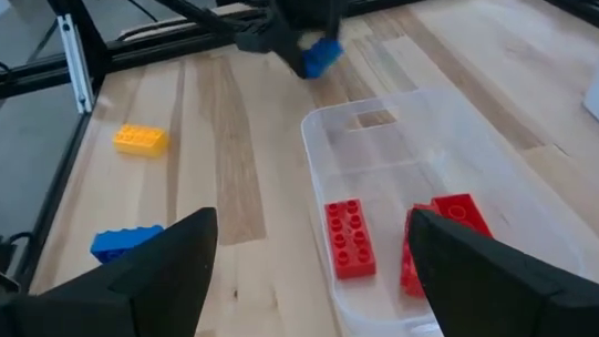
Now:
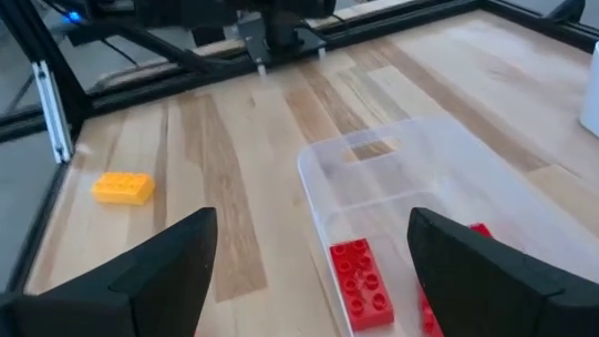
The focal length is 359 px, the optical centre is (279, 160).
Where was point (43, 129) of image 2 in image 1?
[67, 80]
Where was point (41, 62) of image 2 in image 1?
[66, 15]
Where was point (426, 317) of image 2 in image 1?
[404, 272]
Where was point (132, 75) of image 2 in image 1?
[151, 33]
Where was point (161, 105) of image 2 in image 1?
[178, 64]
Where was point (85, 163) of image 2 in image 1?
[106, 115]
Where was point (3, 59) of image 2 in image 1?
[25, 6]
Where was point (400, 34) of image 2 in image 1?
[421, 4]
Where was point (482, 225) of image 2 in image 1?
[468, 195]
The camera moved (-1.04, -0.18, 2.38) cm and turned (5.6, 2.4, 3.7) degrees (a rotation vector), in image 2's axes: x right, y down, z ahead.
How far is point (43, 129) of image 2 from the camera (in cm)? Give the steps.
Match in image 1: (67, 80)
Lens distortion: small
Corrected for the turn = (67, 80) rotated by (-5.6, -2.4, -3.7) degrees = (46, 129)
Disparity in x = 46 − 43 = 3 px, too small to triangulate
Depth by eye ≈ 57.9 cm
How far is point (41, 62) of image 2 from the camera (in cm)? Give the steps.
Match in image 1: (66, 15)
Lens distortion: small
Corrected for the turn = (66, 15) rotated by (-5.6, -2.4, -3.7) degrees = (45, 65)
Disparity in x = 45 − 41 = 4 px, too small to triangulate
Depth by eye ≈ 52.0 cm
